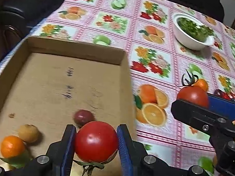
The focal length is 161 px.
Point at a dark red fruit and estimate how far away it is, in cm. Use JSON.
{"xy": [83, 117], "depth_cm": 21.0}
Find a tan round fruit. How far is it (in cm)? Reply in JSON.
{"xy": [29, 133], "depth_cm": 18.6}
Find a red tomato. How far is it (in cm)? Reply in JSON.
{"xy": [96, 141], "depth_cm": 10.2}
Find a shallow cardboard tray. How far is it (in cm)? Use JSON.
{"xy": [57, 78], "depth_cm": 27.8}
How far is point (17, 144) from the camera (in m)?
0.166
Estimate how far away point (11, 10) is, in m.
1.036
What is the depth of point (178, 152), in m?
0.216
